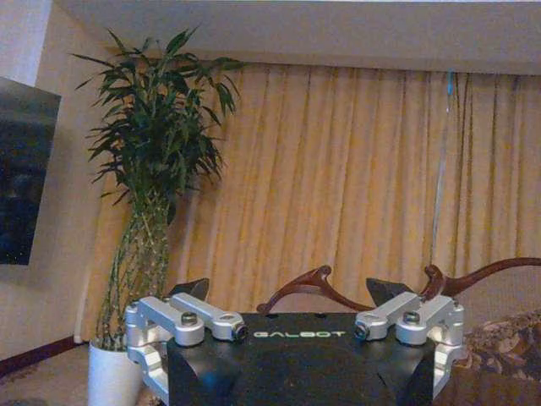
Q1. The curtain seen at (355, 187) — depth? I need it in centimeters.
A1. 234.9 cm

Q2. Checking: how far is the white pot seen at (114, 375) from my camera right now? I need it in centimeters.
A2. 166.3 cm

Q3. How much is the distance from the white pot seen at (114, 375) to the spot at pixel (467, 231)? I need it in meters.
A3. 2.278 m

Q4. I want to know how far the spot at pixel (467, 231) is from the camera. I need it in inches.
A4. 87.0 in

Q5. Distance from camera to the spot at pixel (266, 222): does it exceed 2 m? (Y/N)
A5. Y

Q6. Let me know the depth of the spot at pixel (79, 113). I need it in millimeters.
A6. 2301 mm

